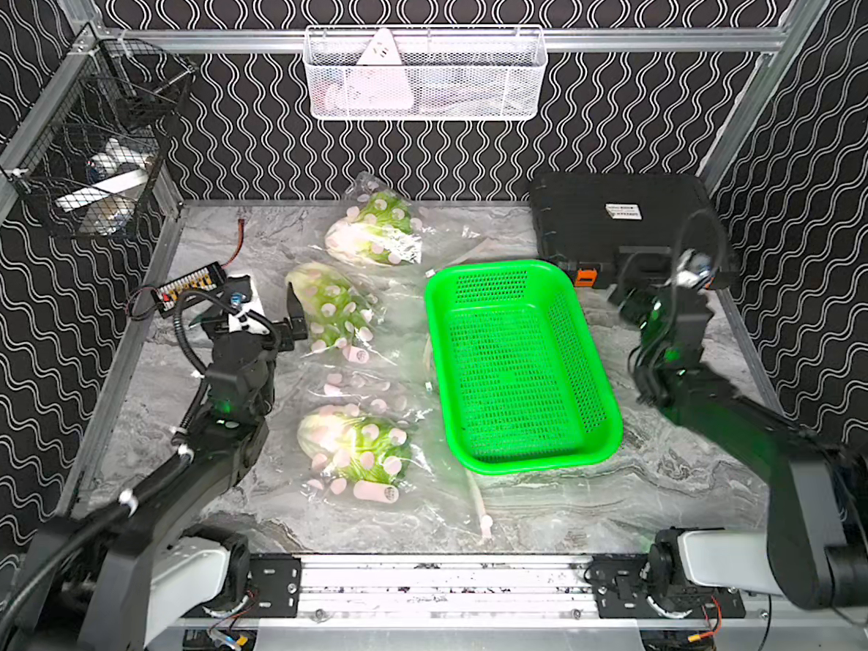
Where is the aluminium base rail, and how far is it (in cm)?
(547, 584), 76.8 cm
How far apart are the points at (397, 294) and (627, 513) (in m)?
0.54
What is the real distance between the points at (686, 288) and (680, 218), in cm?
46.1
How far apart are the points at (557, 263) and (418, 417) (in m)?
0.41
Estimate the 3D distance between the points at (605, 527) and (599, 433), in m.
0.14
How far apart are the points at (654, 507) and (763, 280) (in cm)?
49.0
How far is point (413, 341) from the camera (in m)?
1.02
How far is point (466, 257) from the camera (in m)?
1.08
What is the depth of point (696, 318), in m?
0.66
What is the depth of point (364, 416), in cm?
82.3
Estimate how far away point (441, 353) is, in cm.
89.1
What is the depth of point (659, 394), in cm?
67.2
